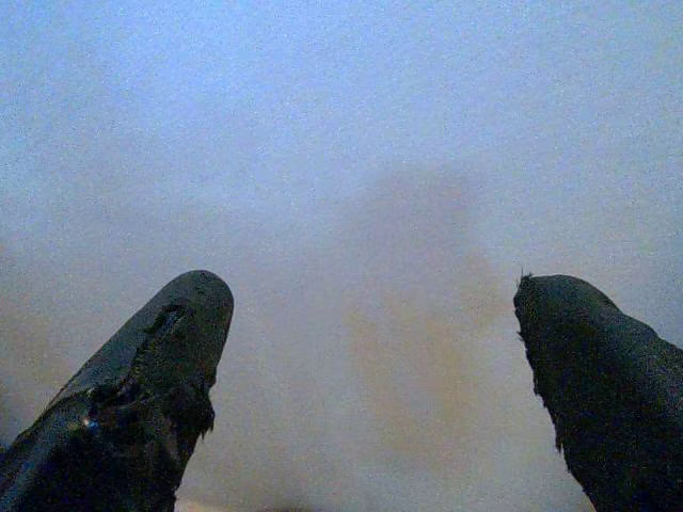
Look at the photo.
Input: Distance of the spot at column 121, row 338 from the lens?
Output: Approx. 7.3 centimeters.
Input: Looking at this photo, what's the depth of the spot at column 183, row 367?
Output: Approx. 7.3 centimeters.
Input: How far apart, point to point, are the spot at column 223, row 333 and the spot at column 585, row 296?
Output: Approx. 7.5 centimeters.
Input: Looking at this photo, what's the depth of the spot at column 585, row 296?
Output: Approx. 8.3 centimeters.
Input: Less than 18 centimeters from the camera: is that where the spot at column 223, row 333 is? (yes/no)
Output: Yes.
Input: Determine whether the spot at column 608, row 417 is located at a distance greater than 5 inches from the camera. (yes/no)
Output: No.
